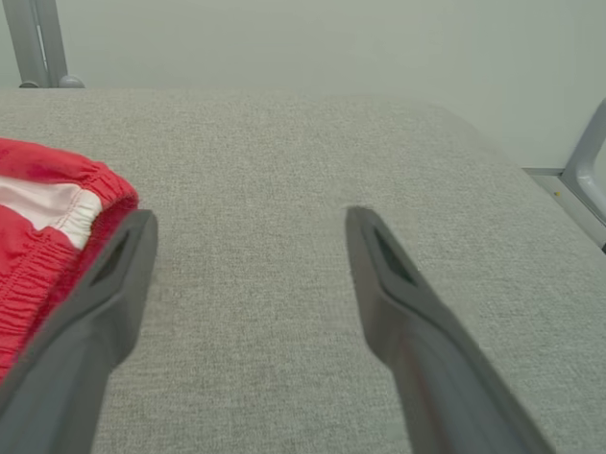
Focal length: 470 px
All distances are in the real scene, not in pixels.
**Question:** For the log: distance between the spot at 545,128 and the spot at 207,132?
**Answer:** Just about 772 millimeters.

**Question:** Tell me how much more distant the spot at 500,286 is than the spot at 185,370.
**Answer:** 83 millimeters.

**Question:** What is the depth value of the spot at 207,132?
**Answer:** It's roughly 364 millimeters from the lens.

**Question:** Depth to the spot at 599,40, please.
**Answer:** Approximately 819 millimeters.

